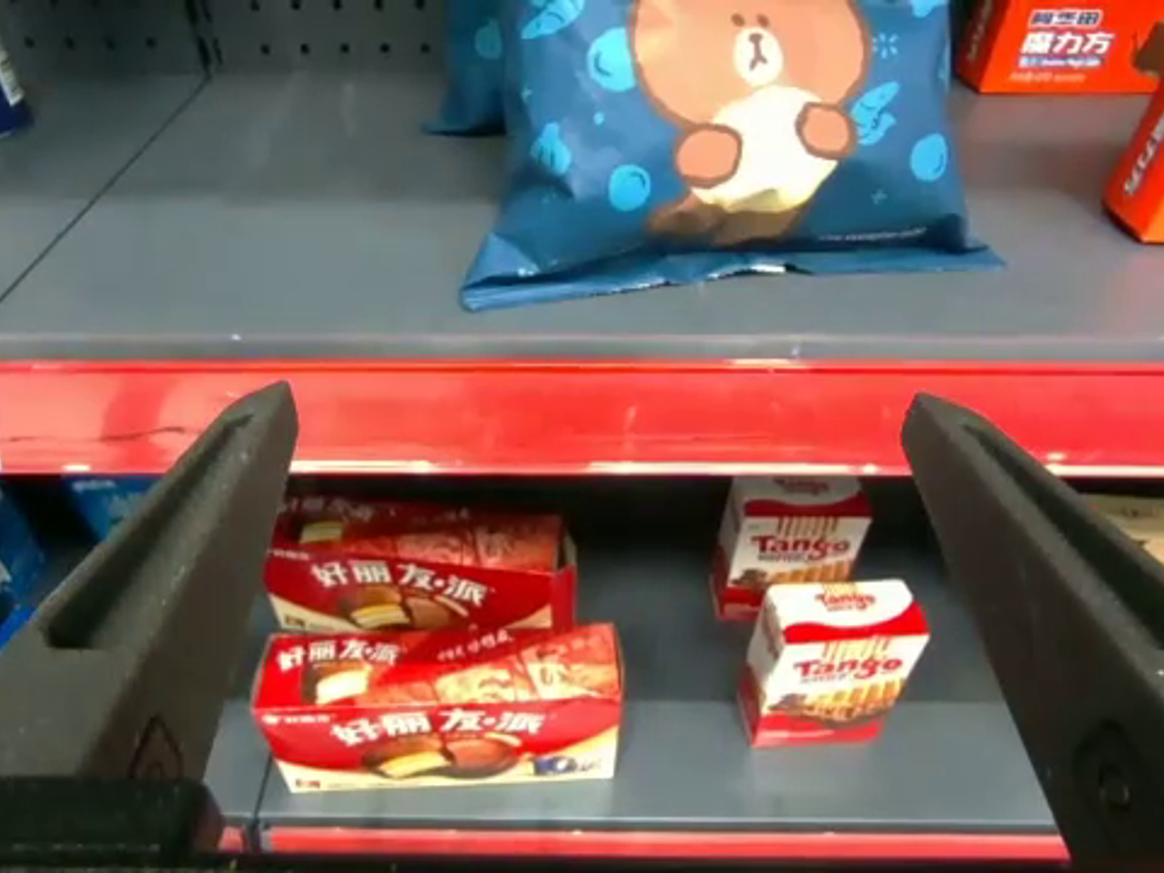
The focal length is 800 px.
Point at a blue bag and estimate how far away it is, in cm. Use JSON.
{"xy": [728, 124], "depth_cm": 28.8}
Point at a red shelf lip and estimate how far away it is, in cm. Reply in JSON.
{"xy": [86, 415], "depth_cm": 28.3}
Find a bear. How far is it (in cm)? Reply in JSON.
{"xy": [750, 64], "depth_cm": 28.6}
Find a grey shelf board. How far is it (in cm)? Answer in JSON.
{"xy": [275, 243], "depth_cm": 33.8}
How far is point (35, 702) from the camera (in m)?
0.069
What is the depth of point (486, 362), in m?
0.282
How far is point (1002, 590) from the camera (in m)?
0.096
